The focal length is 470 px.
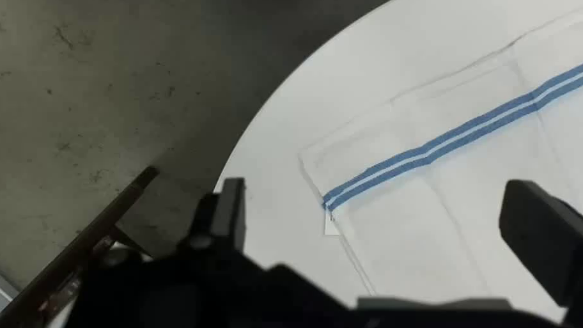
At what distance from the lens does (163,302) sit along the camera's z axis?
11.1 cm

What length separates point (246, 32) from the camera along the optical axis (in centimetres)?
128.8

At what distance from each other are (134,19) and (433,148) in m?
1.01

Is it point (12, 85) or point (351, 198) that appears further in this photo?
point (12, 85)

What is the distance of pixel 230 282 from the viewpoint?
100mm

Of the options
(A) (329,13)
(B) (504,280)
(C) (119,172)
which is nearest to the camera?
(B) (504,280)

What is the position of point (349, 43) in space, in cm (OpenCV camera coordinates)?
(6.7, -13.9, 53.8)

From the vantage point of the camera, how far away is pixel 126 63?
1.32 meters

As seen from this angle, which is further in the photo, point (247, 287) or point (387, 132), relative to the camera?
point (387, 132)

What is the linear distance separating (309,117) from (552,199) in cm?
43.1

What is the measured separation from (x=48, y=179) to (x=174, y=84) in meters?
0.50

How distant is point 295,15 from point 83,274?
83.0 centimetres

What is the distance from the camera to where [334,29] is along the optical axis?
128.5cm

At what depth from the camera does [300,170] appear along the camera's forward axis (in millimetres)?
582

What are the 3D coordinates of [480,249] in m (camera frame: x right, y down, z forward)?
(0.239, 0.108, 0.603)

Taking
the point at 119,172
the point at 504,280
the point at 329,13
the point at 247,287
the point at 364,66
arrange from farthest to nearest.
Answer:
the point at 119,172, the point at 329,13, the point at 504,280, the point at 364,66, the point at 247,287

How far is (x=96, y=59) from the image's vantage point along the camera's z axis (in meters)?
1.32

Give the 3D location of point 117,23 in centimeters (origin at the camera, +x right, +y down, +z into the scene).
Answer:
(-48.7, -39.2, 128.7)

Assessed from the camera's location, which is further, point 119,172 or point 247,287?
point 119,172

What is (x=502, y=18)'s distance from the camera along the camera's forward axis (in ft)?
1.73

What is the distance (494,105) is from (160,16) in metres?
1.00

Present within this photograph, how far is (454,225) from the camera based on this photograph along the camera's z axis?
1.953 feet

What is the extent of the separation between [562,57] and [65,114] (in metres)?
1.28
